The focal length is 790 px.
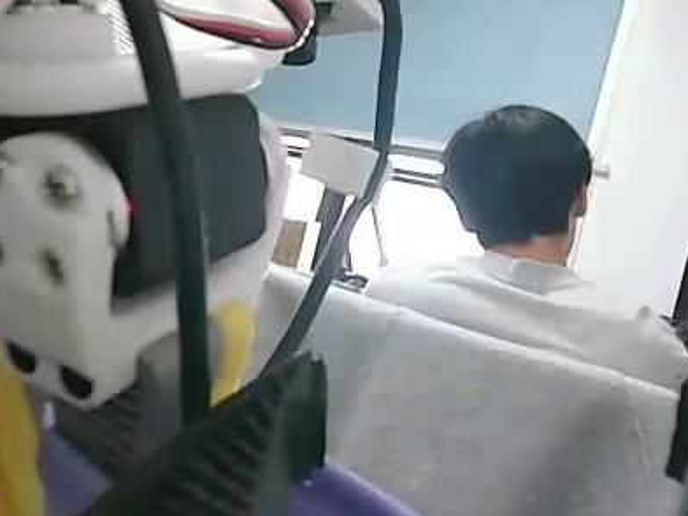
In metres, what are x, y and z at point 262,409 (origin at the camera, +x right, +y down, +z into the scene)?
(-0.012, 0.022, 0.116)

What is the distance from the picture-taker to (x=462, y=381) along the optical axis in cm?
55.0

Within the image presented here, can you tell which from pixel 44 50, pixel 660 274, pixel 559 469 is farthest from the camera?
pixel 660 274

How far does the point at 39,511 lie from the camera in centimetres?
14.7

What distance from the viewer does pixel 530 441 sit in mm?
514

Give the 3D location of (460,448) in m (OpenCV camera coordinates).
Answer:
(0.078, 0.127, 0.534)

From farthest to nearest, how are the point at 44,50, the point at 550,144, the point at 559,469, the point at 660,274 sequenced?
the point at 660,274, the point at 550,144, the point at 559,469, the point at 44,50

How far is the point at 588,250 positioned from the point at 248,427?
6.643 ft

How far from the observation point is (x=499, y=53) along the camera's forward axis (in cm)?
229.6

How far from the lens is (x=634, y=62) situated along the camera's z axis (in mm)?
2051

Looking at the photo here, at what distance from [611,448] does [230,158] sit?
43.0 centimetres

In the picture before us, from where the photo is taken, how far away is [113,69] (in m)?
0.117

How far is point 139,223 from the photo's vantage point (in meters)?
0.119

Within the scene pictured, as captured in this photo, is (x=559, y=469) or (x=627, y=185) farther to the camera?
(x=627, y=185)

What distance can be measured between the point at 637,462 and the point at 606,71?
180.6 centimetres

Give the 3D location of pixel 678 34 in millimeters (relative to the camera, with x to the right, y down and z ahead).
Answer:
(865, -579, 2000)

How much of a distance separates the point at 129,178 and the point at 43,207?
0.012 meters

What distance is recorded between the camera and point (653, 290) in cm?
191.9

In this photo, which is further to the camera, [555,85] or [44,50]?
[555,85]

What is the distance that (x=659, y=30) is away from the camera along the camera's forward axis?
203.0cm

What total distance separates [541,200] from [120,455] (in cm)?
74.5

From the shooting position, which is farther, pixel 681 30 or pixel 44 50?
pixel 681 30
